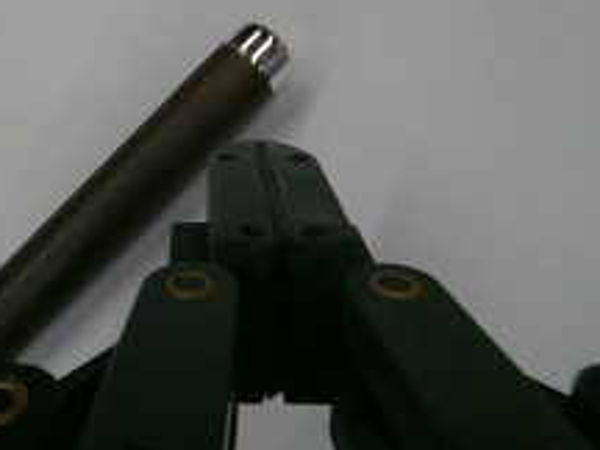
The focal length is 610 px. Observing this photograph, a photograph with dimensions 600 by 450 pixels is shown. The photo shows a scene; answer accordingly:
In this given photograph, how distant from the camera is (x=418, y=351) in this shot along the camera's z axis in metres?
0.06

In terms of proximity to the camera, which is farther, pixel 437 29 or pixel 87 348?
pixel 437 29

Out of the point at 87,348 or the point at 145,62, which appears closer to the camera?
the point at 87,348

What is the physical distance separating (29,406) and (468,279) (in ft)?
0.39

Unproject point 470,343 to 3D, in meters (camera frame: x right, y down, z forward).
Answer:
(0.017, 0.012, 0.066)

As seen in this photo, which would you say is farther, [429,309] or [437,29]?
[437,29]

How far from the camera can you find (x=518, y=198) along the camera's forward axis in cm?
15.9

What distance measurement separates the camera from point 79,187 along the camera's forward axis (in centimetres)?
15.9

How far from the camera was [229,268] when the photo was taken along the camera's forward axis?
0.266ft

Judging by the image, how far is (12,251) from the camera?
0.15 m

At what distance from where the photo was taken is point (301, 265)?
0.262 feet

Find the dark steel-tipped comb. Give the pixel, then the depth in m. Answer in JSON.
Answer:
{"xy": [84, 204], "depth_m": 0.142}

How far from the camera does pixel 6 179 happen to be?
0.16 metres

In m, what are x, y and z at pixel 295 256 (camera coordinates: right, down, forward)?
(-0.001, 0.004, 0.080)

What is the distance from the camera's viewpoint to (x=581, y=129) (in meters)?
0.17

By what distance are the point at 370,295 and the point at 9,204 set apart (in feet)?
0.40

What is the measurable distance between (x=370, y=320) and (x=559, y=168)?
4.42 inches

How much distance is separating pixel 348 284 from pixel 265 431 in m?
0.08
